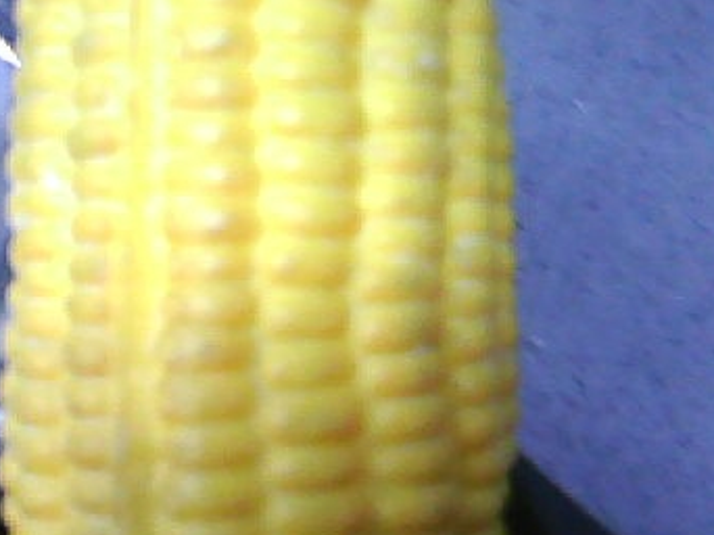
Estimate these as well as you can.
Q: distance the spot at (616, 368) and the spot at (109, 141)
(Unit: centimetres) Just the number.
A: 30.6
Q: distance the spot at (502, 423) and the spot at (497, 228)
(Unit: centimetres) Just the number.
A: 1.7
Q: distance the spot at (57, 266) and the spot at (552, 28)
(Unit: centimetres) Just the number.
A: 35.8
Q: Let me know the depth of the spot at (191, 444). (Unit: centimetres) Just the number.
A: 7.5
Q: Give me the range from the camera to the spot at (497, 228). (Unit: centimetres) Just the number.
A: 9.1
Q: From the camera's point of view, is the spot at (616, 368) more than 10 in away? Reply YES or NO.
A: YES
